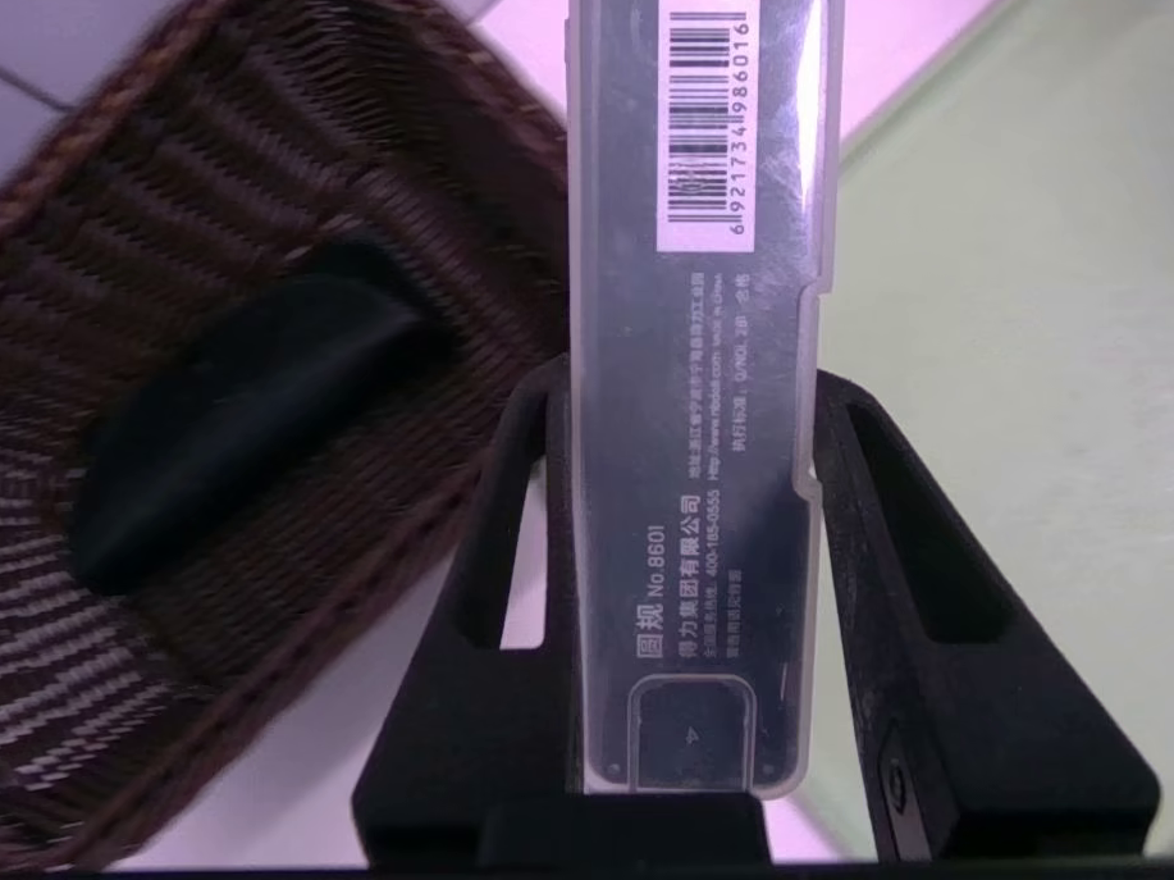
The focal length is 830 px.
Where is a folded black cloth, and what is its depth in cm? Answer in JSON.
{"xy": [234, 407], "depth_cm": 31.6}
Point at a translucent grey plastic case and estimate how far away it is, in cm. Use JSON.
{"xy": [697, 407], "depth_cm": 9.3}
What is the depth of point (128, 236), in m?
0.302
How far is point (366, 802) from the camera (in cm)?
5.5
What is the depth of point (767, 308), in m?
0.091
